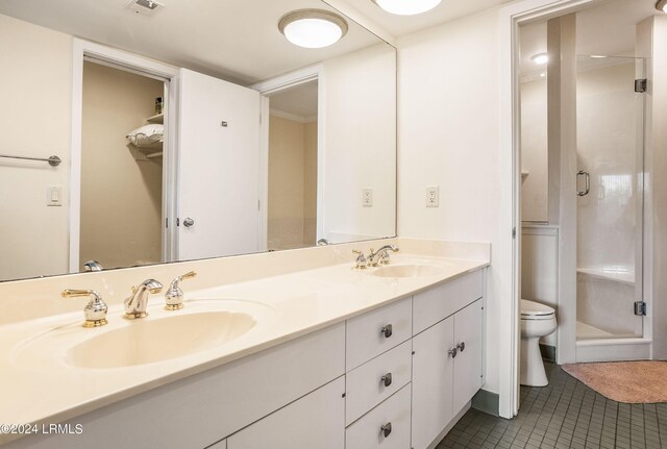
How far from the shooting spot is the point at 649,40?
2.40m

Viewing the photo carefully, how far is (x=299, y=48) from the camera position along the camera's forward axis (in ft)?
5.42

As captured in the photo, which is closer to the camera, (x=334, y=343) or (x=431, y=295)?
(x=334, y=343)

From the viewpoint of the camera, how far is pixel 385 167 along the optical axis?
2.14 meters

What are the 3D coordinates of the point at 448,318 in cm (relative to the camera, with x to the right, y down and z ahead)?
(48, 39, 151)

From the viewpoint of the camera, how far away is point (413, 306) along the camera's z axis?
1272 millimetres

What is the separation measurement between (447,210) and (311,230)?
774 mm

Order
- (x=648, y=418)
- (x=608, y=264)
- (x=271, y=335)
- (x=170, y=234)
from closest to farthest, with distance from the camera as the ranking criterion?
(x=271, y=335)
(x=170, y=234)
(x=648, y=418)
(x=608, y=264)

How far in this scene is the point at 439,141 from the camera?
200 cm

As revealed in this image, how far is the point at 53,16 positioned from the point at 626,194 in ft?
10.7

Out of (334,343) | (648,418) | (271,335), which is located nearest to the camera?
(271,335)

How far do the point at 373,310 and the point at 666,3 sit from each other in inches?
108

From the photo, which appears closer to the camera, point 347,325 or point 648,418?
point 347,325

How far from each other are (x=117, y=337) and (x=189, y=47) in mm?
955

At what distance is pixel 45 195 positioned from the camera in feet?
3.12

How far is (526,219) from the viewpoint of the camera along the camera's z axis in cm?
286

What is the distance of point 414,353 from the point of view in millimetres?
1284

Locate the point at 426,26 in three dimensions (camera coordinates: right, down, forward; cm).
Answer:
(52, -110, 203)

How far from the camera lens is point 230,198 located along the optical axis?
4.56ft

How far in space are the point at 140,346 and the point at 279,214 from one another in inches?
31.6

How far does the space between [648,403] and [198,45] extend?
269cm

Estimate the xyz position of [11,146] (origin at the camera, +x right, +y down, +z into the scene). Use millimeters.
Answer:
(-788, -191, 889)
